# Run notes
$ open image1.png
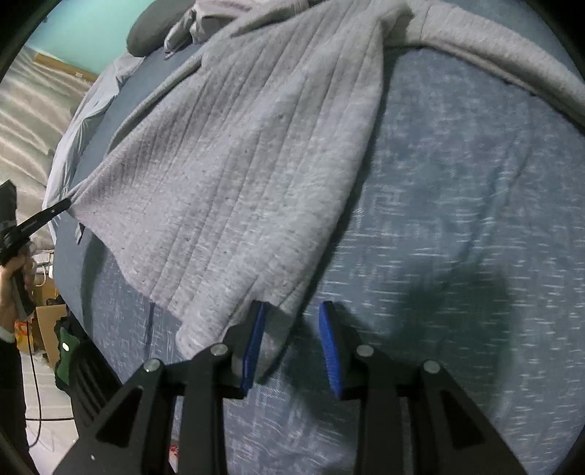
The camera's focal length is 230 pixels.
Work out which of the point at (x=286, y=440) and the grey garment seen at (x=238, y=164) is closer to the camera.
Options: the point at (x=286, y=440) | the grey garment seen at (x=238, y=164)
the point at (x=286, y=440)
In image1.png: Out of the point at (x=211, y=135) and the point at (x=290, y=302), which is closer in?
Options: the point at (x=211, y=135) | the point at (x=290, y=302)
the point at (x=290, y=302)
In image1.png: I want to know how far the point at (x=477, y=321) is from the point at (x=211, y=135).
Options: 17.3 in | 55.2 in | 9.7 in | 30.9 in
9.7 in
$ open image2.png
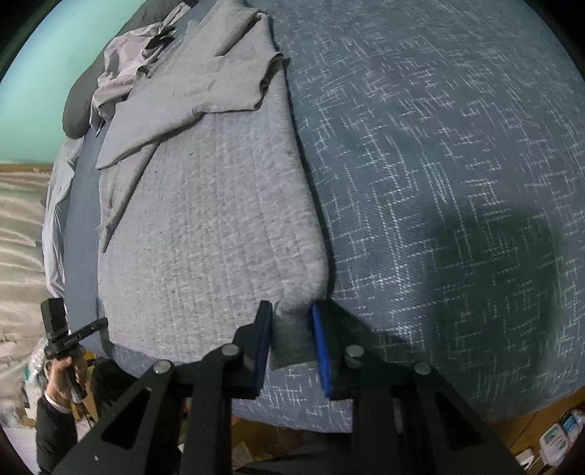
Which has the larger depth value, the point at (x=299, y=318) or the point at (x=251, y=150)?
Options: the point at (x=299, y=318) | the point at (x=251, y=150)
the point at (x=251, y=150)
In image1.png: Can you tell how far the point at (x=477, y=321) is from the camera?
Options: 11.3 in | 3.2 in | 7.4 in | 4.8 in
3.2 in
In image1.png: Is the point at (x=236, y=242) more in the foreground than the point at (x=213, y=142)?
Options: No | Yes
Yes
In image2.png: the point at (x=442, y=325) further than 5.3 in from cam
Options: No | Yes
No
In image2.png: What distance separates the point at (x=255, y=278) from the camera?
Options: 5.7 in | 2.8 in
5.7 in
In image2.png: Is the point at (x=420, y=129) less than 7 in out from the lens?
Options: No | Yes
Yes
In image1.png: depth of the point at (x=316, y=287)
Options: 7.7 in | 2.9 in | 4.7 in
4.7 in
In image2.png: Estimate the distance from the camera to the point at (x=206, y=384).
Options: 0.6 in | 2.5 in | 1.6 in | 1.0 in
2.5 in
